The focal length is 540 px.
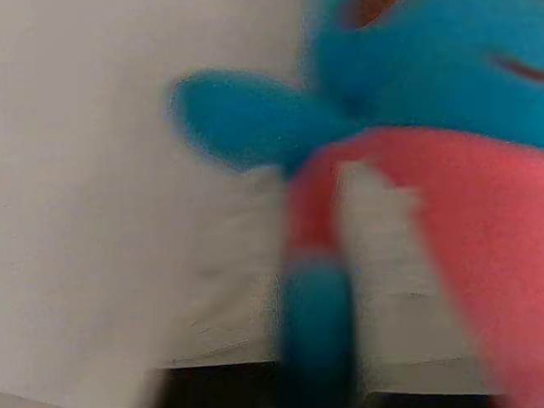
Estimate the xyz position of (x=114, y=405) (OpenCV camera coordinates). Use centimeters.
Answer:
(-5.6, 7.2, 18.8)

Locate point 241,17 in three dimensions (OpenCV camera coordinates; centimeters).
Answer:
(-1.3, -8.0, 23.1)

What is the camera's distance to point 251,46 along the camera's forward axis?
22.8cm

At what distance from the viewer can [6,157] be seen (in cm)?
20.8

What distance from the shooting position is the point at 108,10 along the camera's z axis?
0.748 ft

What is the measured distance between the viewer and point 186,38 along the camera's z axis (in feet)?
0.74

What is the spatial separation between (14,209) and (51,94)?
49mm

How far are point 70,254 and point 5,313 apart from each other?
0.03m

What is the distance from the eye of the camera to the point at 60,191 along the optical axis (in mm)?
206

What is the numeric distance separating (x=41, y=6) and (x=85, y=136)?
64mm

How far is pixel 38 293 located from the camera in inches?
7.71

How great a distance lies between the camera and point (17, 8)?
0.735 feet

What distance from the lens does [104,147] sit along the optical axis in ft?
0.69

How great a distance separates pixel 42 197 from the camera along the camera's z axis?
20.5cm

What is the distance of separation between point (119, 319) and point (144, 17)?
127mm

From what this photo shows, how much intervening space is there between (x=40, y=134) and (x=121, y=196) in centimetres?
4.2

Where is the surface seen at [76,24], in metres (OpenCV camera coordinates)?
(-0.083, -0.076, 0.225)
